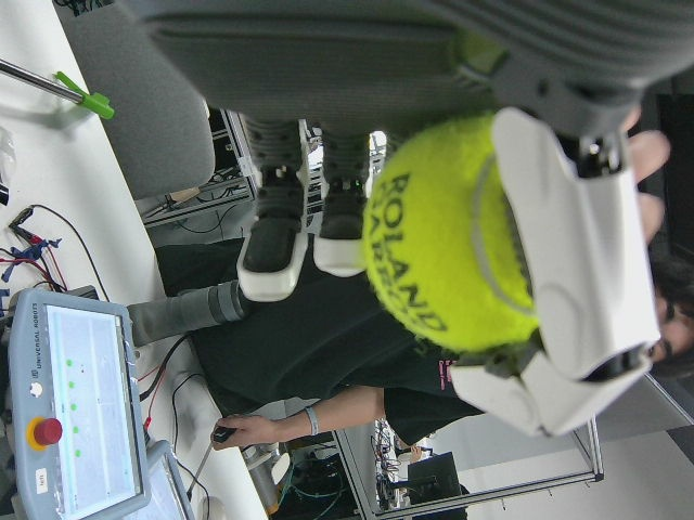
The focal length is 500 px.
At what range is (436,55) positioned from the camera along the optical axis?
0.273 ft

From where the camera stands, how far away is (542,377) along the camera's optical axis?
0.116m

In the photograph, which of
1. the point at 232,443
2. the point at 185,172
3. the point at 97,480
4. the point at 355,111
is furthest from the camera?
the point at 185,172

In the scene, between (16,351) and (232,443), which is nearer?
(16,351)

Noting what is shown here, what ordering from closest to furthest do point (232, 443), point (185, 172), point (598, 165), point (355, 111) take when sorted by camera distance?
1. point (598, 165)
2. point (355, 111)
3. point (232, 443)
4. point (185, 172)

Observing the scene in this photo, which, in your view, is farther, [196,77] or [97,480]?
[97,480]

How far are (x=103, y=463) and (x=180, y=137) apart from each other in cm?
86.1

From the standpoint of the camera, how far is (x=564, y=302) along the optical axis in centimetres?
9.0

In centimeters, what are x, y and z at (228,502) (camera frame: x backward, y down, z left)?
(-115.3, 56.3, 27.7)

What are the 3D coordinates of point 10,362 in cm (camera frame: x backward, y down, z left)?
(-57.3, 12.0, 38.8)

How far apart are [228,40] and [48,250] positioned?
86.0cm

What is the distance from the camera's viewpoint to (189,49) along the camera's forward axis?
0.087 metres

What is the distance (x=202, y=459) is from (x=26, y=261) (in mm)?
571

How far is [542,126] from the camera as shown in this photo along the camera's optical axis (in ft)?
0.263

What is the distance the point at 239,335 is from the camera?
3.686 feet

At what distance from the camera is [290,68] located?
0.090 metres

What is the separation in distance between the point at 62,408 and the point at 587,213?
70.2 centimetres

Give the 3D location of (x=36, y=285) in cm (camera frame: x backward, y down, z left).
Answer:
(-76.7, 4.2, 47.9)

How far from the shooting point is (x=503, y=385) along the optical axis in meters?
0.130

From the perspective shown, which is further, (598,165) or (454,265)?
(454,265)

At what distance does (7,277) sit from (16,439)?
265mm

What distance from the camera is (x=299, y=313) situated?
1.102m

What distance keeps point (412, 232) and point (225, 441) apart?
3.530 feet
